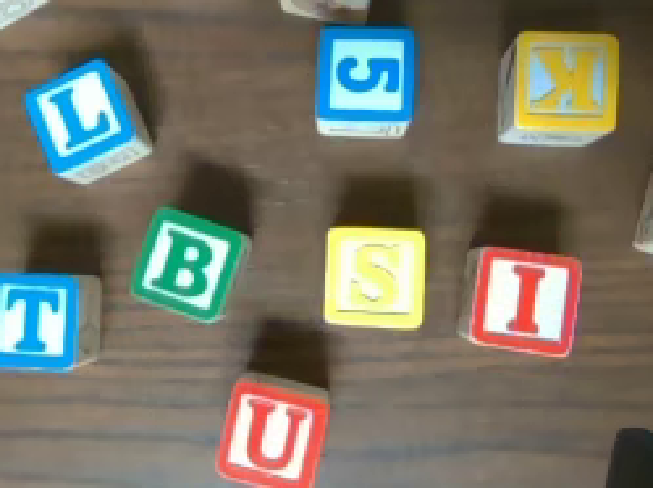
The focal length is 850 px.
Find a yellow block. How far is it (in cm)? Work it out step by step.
Location: (373, 255)
Edges: (372, 327), (378, 228)
Size in pixels = sqrt((378 - 372)**2 + (327 - 228)**2) = 99 px
Physical size ~ 3.1 cm
Depth = focal length * physical size / size in pixels = 850 * 3.1 / 99 = 26.6 cm
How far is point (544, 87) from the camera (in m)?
0.260
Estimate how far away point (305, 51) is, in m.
0.302
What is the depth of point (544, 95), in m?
0.260
